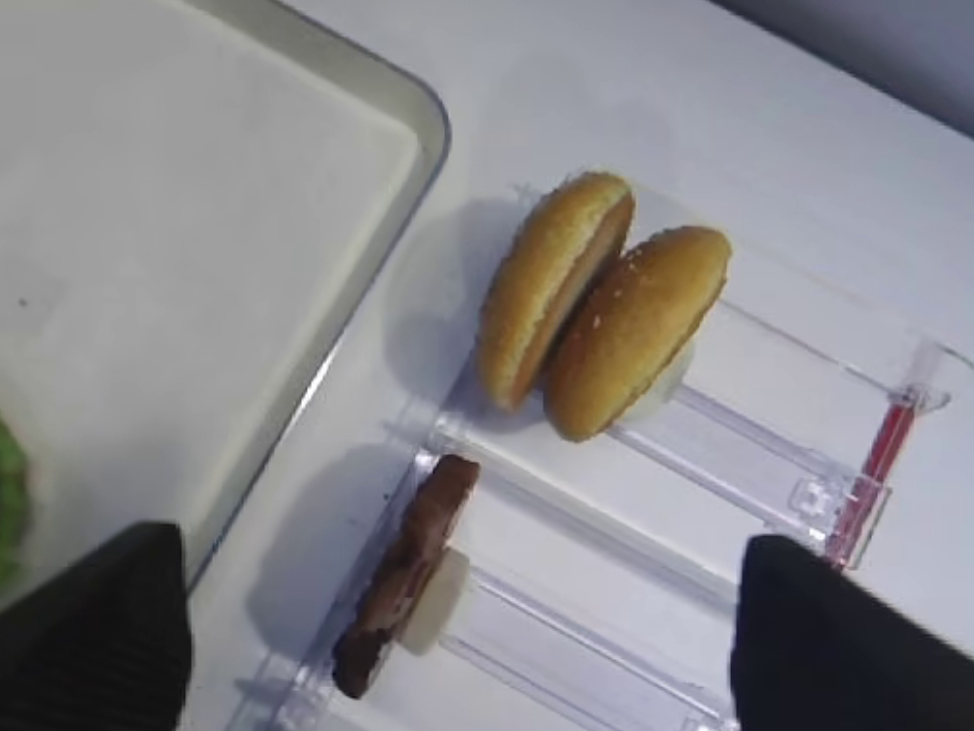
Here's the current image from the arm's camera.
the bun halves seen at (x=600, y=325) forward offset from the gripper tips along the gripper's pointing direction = 20.0 centimetres
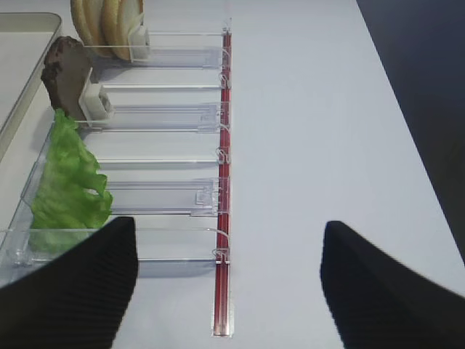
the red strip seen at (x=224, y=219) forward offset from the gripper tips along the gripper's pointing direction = 17.7 centimetres
